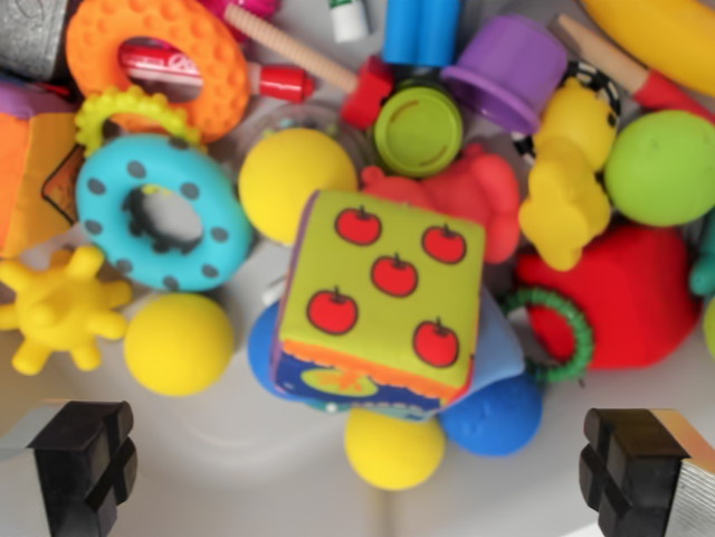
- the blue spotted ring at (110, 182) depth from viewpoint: 0.30 m
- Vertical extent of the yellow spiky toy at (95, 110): 0.04 m
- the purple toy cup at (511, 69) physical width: 0.05 m
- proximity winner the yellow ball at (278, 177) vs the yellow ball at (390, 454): the yellow ball at (278, 177)
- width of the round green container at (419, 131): 0.05 m
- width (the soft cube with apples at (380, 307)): 0.08 m
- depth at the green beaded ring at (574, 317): 0.32 m
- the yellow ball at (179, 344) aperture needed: 0.06 m
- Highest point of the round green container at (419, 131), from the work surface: 0.04 m
